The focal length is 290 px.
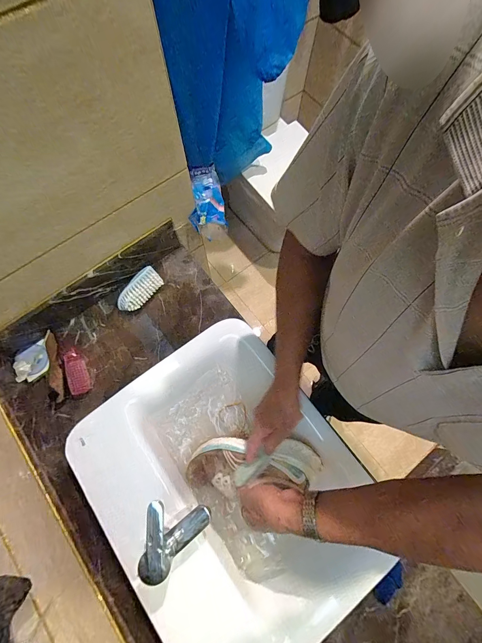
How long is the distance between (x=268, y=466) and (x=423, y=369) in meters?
0.372

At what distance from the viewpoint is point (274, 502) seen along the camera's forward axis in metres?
0.439

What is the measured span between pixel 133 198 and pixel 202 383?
42.2 centimetres

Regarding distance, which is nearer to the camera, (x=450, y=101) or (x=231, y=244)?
(x=450, y=101)

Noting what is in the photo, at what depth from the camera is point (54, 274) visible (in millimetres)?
618

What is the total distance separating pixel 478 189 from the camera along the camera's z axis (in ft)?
0.530

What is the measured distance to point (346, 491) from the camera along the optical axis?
41.5 cm

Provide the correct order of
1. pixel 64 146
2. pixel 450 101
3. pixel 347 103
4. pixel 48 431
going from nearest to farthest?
1. pixel 450 101
2. pixel 347 103
3. pixel 64 146
4. pixel 48 431

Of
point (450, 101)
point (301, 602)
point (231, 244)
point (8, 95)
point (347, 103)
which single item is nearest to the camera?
point (450, 101)

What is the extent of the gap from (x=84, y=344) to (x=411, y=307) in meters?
0.737

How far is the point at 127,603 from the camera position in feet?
1.731

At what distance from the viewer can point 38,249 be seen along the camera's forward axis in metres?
0.546

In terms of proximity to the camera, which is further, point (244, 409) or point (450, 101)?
point (244, 409)

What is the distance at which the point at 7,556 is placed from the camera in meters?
0.424

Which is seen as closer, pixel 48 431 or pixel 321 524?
pixel 321 524

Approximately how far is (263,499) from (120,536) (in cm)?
31.7

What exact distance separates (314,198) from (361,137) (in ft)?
0.364

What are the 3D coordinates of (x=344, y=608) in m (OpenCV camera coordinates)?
(0.183, 0.509, 0.515)

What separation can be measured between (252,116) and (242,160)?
157 millimetres

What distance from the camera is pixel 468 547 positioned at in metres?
0.299

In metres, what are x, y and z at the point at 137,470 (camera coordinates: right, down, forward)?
(-0.218, 0.313, 0.611)

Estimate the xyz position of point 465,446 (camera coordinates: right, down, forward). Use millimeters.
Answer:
(218, 121, 282)

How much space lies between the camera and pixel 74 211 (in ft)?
1.753
